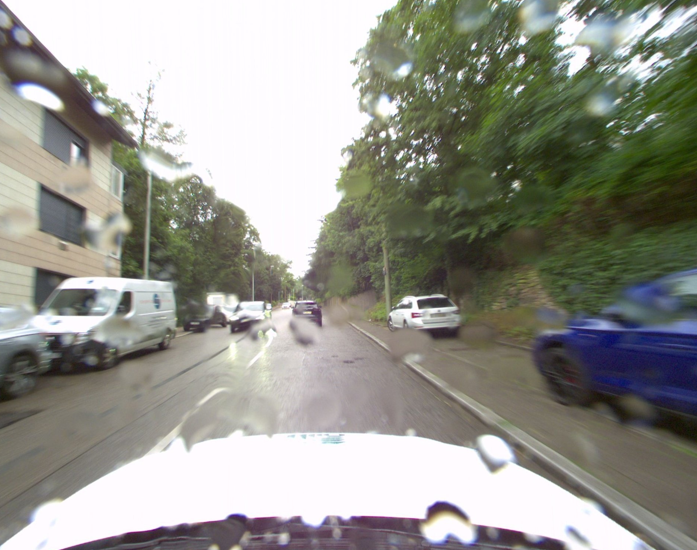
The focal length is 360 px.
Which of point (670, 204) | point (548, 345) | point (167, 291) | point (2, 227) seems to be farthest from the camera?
point (167, 291)

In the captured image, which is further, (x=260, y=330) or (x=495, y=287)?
(x=260, y=330)

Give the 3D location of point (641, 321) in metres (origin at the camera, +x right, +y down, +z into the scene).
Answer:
(2.87, 0.47, 3.89)

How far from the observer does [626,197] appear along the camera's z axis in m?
8.04

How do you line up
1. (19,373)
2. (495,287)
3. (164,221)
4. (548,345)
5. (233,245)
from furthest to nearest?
(233,245)
(164,221)
(495,287)
(19,373)
(548,345)

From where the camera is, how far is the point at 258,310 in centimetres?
1950

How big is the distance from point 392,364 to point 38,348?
739 cm

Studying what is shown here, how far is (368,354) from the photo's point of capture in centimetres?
1012

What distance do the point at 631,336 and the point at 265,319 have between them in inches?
656

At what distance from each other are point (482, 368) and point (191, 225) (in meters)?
51.7

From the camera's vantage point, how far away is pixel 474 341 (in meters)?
11.2

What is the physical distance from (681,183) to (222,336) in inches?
609

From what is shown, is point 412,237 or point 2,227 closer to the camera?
point 2,227

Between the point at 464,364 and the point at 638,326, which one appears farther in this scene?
the point at 464,364

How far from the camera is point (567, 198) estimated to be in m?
9.64

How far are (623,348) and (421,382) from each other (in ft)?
11.5

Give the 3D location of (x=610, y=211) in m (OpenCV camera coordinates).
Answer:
(5.55, -1.31, 8.50)

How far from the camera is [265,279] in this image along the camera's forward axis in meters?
66.6

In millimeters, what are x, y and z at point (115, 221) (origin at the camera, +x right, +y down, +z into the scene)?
(-10564, -2409, 15306)

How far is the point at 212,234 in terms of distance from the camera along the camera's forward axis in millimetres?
58403

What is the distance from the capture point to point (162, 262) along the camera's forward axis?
66.9 feet

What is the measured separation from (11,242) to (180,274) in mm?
12973

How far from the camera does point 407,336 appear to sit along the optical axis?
13.1 meters
